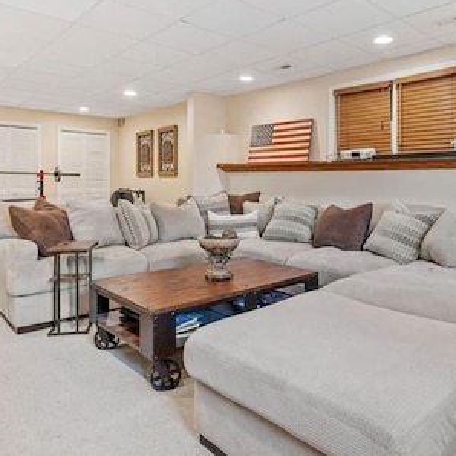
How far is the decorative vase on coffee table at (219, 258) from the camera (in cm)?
296.7
